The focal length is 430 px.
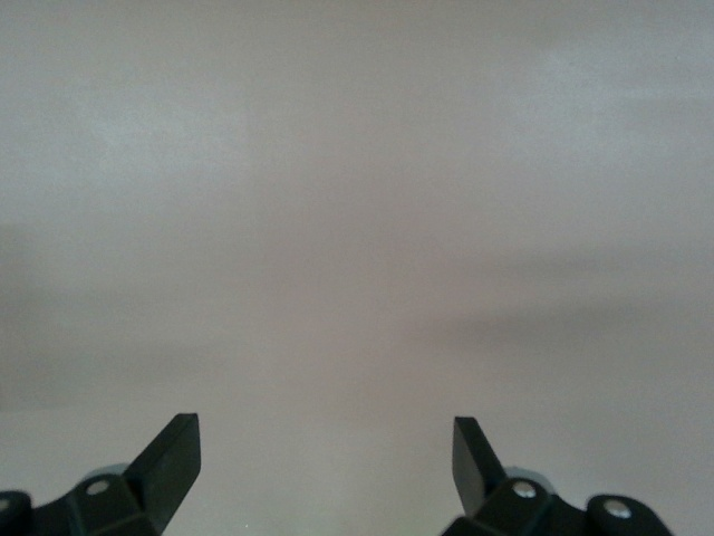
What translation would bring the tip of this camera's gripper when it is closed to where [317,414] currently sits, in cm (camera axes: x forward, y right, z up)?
(42.8, -4.7, -13.9)

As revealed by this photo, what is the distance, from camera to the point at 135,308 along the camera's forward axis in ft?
1.84

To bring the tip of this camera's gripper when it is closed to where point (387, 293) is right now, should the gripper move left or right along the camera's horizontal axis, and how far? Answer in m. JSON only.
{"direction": "right", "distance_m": 0.047}

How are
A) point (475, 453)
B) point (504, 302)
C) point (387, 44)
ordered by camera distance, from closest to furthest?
1. point (475, 453)
2. point (387, 44)
3. point (504, 302)

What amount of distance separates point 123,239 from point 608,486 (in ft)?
2.45

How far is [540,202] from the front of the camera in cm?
53.5

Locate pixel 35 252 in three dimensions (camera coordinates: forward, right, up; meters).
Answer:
(0.545, -0.414, 0.021)

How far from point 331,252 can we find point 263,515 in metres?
0.40

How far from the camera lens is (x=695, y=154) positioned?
0.52 meters

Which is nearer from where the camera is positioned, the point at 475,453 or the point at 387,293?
the point at 475,453

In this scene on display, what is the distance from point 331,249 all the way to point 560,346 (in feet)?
1.08

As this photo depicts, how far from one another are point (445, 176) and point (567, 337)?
0.882 feet

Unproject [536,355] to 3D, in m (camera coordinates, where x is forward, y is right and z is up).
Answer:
(0.575, 0.236, -0.115)

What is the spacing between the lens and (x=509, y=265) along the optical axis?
21.67 inches

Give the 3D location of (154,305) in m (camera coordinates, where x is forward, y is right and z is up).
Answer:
(0.559, -0.267, -0.046)

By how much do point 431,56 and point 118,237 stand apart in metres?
0.44

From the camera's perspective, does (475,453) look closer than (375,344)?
Yes

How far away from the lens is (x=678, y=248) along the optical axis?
0.55 meters

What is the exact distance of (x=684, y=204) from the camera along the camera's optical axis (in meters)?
0.54

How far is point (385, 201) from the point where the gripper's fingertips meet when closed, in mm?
399

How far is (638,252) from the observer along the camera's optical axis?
54.8cm

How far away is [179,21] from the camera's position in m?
0.49

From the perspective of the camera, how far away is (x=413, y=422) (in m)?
0.59

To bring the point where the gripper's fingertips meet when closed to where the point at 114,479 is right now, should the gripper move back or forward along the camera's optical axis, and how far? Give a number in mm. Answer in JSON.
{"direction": "back", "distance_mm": 53}

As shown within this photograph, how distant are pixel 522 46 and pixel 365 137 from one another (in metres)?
0.21

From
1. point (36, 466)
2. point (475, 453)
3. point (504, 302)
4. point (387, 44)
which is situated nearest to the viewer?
point (475, 453)
